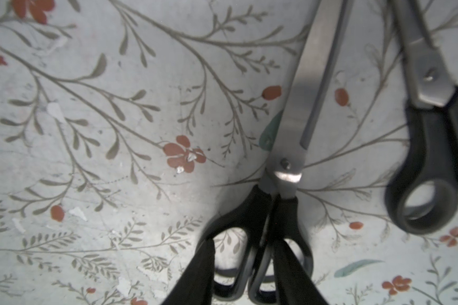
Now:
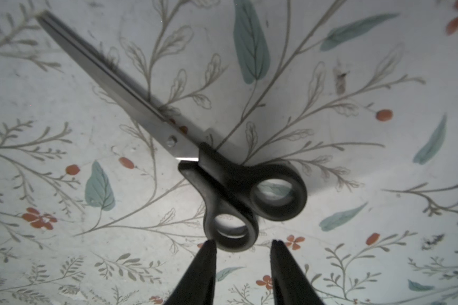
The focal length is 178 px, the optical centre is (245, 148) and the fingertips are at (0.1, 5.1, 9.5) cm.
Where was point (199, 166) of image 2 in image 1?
[447, 113]
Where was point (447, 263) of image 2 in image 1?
out of view
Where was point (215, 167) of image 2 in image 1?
out of view
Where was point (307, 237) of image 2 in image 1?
out of view
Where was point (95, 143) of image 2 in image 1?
[323, 62]
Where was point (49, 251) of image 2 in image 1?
[166, 204]
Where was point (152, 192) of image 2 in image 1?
[344, 143]
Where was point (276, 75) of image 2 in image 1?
out of view
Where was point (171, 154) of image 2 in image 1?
[408, 94]
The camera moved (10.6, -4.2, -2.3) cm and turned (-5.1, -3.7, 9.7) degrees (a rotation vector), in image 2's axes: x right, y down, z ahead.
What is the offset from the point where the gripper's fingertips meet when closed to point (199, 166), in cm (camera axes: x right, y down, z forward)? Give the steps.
Same point in image 1: (447, 113)
Lens distortion: small
With the camera's turn undone = (447, 113) rotated by (5.1, 3.7, -9.7) degrees = (471, 54)
Shift in x = 471 - 199 = 272 px
Pixels from centre = 471 - 245 = 226 px
Depth = (focal length * move right - pixels from centre * move ahead) / shift = (178 * 10.6 - 226 * (-2.3)) / 272 = (1886.8 - (-519.8)) / 272 = 2406.6 / 272 = 8.8 cm
Right of the camera = (x - centre x) * depth / focal length = (199 - 245) * 8.8 / 178 = -2.3 cm
Down from the camera = (y - centre y) * depth / focal length = (166 - 148) * 8.8 / 178 = 0.9 cm
Offset = (right, down, depth) - fingertips = (-2.3, 0.9, 8.8) - (0.1, 5.1, 9.5) = (-2.4, -4.2, -0.7) cm
Between the fingers? no
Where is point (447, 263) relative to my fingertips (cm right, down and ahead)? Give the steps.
Same point in image 1: out of view, so can't triangulate
Estimated depth ≈ 13.5 cm
Right of the camera ≈ 15.4 cm
Down from the camera ≈ 8.2 cm
Offset = (right, down, depth) - fingertips = (15.4, 8.2, 13.5) - (0.1, 5.1, 9.5) = (15.3, 3.1, 4.0) cm
Between the fingers? no
